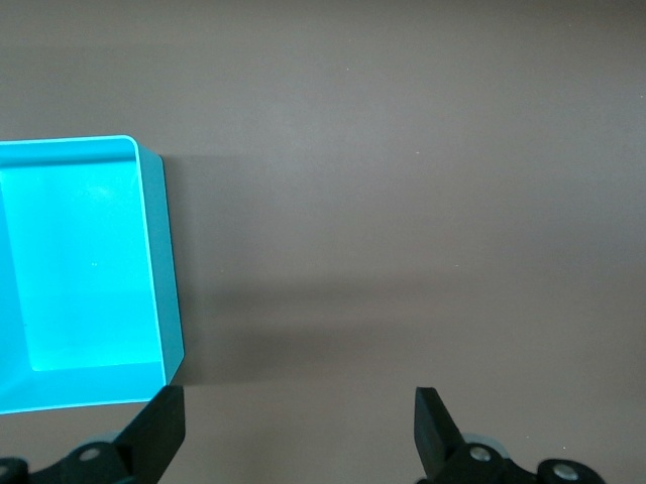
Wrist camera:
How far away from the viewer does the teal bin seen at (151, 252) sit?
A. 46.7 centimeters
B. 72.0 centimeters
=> A. 46.7 centimeters
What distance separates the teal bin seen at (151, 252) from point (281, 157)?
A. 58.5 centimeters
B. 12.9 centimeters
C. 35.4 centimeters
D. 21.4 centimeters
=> D. 21.4 centimeters
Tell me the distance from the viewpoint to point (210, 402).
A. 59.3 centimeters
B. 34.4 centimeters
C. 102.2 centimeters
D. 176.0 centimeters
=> A. 59.3 centimeters
